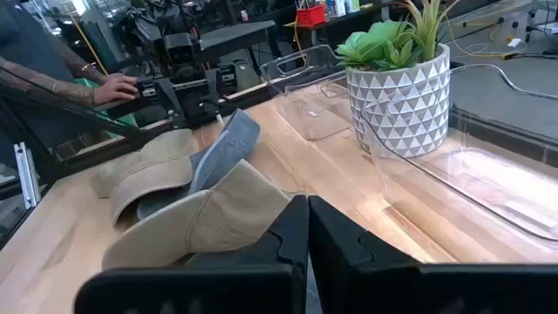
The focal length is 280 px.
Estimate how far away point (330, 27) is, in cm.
264.0
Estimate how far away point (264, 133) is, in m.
0.59
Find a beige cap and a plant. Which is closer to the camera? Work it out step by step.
Beige cap: at (218, 221), depth ≈ 25.0 cm
Plant: at (378, 49), depth ≈ 34.6 cm
Depths: 25.0 < 34.6
Closer: beige cap
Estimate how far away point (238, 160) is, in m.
0.45
